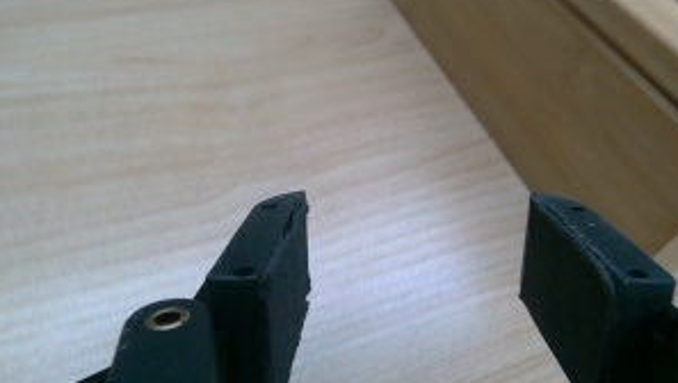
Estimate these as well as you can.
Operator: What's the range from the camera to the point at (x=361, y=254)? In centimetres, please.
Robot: The point at (x=361, y=254) sits about 19.1 centimetres away.
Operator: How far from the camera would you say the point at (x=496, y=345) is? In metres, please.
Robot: It's 0.172 metres away.
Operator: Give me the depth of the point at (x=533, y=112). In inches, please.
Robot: Depth: 8.1 inches.
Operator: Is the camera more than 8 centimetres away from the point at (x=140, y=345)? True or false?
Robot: False.
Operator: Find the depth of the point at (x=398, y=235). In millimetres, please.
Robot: About 198 millimetres from the camera.
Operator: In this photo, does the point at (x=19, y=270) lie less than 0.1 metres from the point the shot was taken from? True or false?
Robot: False.
